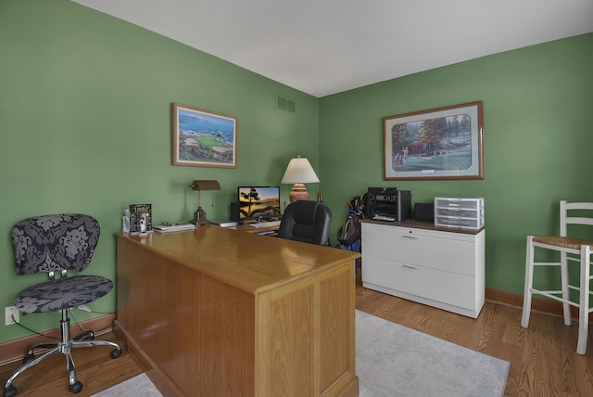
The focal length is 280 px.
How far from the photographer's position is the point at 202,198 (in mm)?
2916

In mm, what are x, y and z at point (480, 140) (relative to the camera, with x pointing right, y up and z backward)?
(1948, 613, -2932)

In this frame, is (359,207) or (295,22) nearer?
(295,22)

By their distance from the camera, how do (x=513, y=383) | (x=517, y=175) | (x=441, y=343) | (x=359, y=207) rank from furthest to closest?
(x=359, y=207)
(x=517, y=175)
(x=441, y=343)
(x=513, y=383)

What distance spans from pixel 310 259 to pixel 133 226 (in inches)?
63.8

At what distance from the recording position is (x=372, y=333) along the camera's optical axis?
231 cm

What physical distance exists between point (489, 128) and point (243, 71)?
2.79 metres

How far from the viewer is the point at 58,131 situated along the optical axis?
205 centimetres

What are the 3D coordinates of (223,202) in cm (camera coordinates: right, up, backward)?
(-82, -5, -313)

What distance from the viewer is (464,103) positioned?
9.97 feet

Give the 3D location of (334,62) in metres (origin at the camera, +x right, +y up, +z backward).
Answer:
(0.43, 1.52, -3.11)

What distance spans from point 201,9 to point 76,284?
2204 millimetres

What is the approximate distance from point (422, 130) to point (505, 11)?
132 centimetres

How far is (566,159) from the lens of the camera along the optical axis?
8.38 feet

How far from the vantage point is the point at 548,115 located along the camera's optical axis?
2623mm

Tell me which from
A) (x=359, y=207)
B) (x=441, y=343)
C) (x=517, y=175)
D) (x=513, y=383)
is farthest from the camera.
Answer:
(x=359, y=207)

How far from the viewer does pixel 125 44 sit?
2355 millimetres

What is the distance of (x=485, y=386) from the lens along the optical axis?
1682 millimetres

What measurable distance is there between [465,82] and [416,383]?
2976 millimetres

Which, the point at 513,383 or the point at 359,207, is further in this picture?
the point at 359,207

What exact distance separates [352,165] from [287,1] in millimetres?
2342

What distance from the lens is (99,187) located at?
2242mm

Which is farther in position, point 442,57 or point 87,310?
point 442,57
